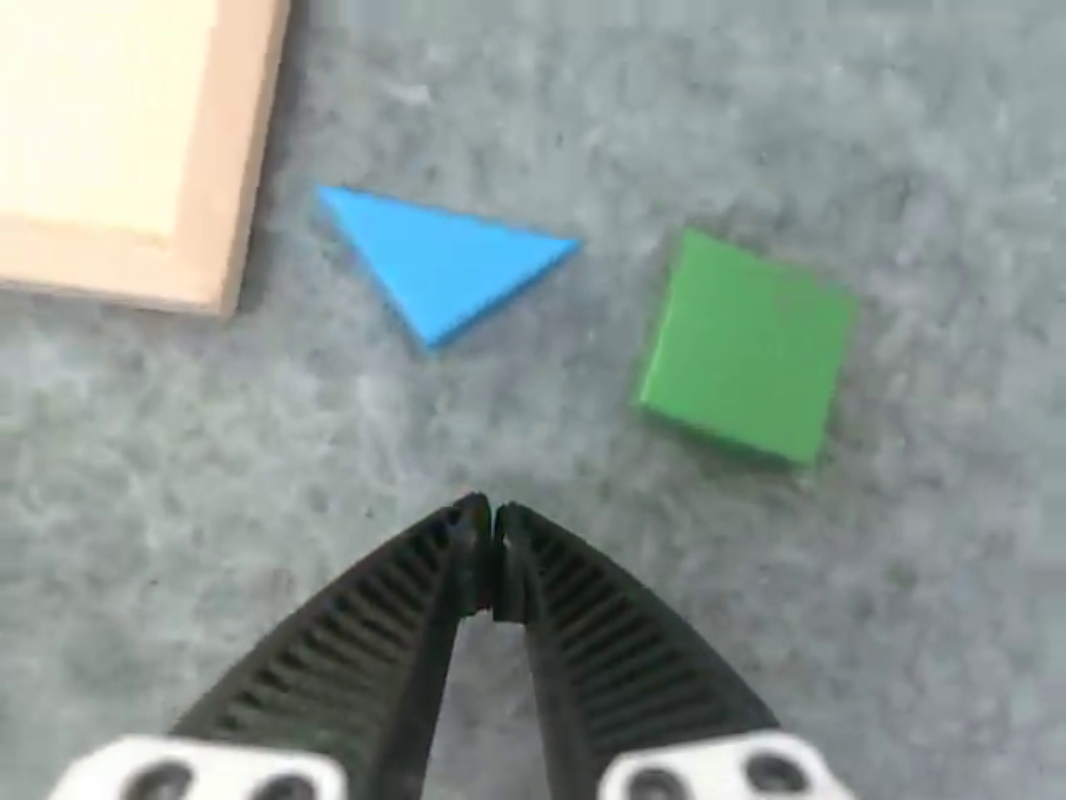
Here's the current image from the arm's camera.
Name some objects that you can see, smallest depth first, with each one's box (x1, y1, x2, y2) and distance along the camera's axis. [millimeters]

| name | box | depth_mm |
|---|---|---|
| wooden tray | [0, 0, 290, 315] | 133 |
| blue triangle block | [320, 187, 580, 347] | 133 |
| green square block | [638, 228, 858, 462] | 140 |

